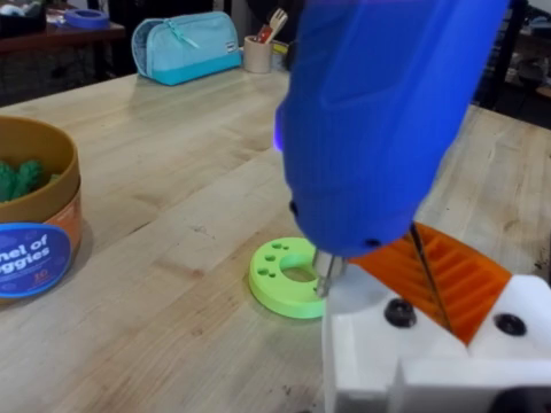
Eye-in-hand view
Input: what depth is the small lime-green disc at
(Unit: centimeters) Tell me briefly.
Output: Roughly 36.9 centimeters from the viewpoint.
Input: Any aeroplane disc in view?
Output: No
